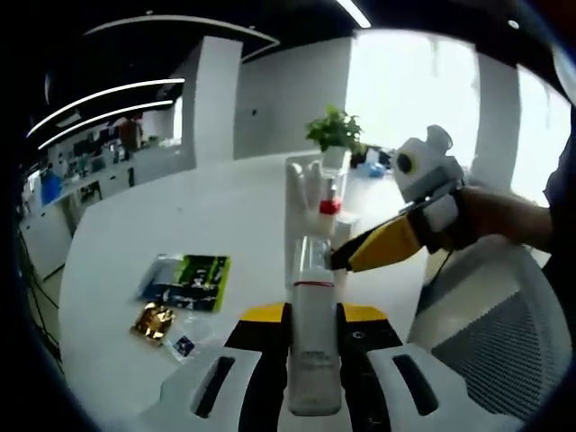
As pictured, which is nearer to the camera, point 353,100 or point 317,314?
point 317,314

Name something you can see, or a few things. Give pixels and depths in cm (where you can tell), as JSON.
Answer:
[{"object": "white bottle", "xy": [313, 337], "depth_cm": 8.8}, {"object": "clear storage rack", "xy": [306, 202]}]

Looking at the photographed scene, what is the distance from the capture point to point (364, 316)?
8.8 cm

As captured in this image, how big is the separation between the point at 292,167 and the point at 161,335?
0.253 m

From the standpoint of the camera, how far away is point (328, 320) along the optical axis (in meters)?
0.095

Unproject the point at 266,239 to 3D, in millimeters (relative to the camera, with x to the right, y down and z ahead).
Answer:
(-79, 36, 374)

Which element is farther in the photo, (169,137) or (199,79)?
(169,137)

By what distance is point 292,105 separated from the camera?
2.442 meters

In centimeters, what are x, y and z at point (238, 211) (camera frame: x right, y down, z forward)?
(-18.0, -2.8, 47.9)

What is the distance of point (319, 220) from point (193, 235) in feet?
0.981

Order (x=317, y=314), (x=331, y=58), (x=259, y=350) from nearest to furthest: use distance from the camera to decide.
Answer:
(x=259, y=350) → (x=317, y=314) → (x=331, y=58)

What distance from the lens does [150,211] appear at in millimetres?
447

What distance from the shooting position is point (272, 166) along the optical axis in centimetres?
100.7

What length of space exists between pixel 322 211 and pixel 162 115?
4.603m

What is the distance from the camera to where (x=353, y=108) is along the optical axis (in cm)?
214.8

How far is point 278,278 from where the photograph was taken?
0.926 ft

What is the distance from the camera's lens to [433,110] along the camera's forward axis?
1.614 metres

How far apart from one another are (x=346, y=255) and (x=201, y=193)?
0.602 meters
